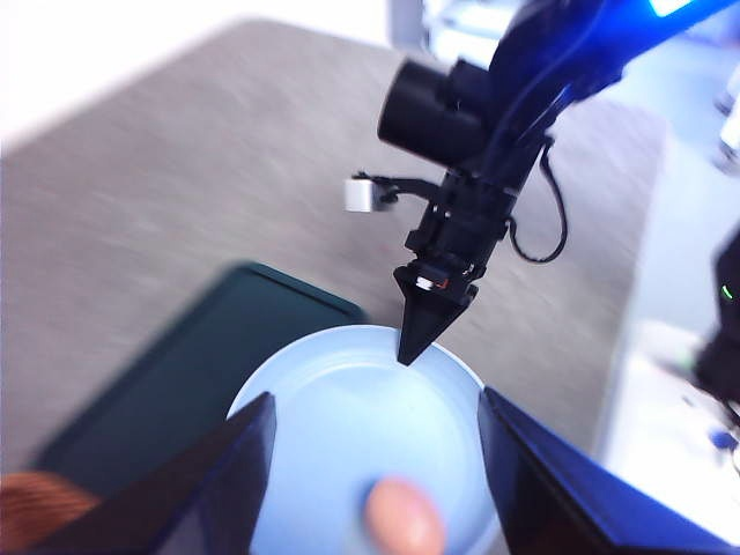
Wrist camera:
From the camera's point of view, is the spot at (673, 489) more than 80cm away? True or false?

false

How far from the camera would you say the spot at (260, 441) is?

10.9cm

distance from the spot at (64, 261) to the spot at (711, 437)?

65.2cm

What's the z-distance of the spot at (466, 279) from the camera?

37.1cm

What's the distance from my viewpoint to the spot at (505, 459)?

10.5cm

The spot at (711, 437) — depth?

44.1cm

